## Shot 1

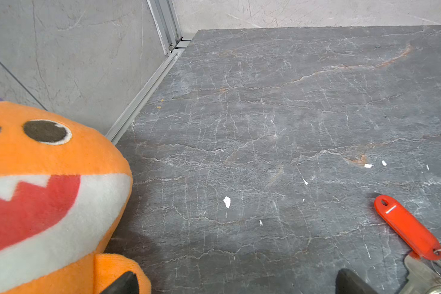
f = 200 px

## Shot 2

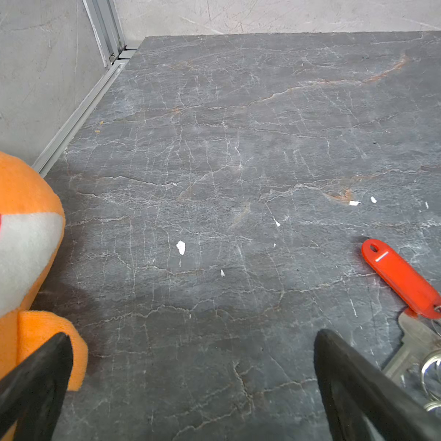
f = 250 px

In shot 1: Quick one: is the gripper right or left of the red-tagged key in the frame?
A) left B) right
A
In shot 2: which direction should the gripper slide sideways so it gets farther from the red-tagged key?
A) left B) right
A
